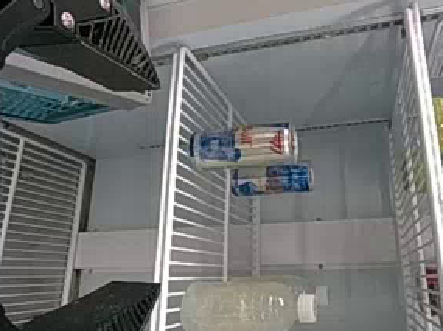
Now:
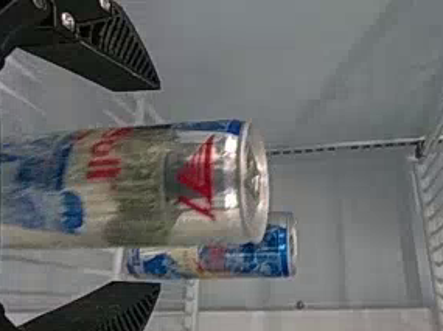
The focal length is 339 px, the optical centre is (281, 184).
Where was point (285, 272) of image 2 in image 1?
[307, 189]
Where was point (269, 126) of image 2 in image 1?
[297, 115]
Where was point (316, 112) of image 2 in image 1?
[323, 106]
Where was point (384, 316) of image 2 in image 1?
[366, 222]
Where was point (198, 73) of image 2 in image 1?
[260, 91]
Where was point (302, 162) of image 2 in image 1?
[318, 134]
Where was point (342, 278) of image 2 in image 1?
[343, 204]
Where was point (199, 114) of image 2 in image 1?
[258, 110]
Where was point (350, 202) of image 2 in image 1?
[349, 158]
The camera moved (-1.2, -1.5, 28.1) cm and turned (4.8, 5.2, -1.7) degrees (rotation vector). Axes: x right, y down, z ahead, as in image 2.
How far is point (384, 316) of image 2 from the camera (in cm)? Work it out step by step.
Same point in image 1: (366, 222)
Lens distortion: small
With the camera's turn undone = (366, 222) rotated by (-4.8, -5.2, 1.7) degrees = (333, 252)
Parallax in y = 252 - 316 = -64 px
Pixels from centre = 252 - 184 = 68 px
Depth = (focal length * move down - pixels from centre * move ahead) / parallax = (339 * (-1.5) - 68 * 28.1) / (-64) = (-508.5 - 1910.8) / (-64) = -2419.3 / (-64) = 37.8 cm
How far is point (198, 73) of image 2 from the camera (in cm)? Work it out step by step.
Same point in image 1: (260, 91)
Lens distortion: small
With the camera's turn undone = (260, 91) rotated by (-4.8, -5.2, 1.7) degrees = (232, 119)
Parallax in y = 119 - 73 = 46 px
Pixels from centre = 119 - 184 = -65 px
Depth = (focal length * move down - pixels from centre * move ahead) / parallax = (339 * (-1.5) - (-65) * 28.1) / 46 = (-508.5 - (-1826.5)) / 46 = 1318 / 46 = 28.7 cm
